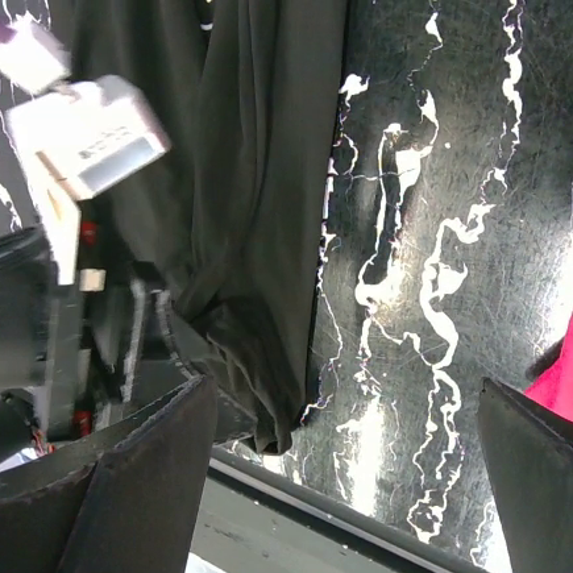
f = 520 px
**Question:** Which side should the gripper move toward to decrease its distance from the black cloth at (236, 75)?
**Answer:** left

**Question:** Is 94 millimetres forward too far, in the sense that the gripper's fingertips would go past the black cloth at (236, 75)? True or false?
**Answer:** false

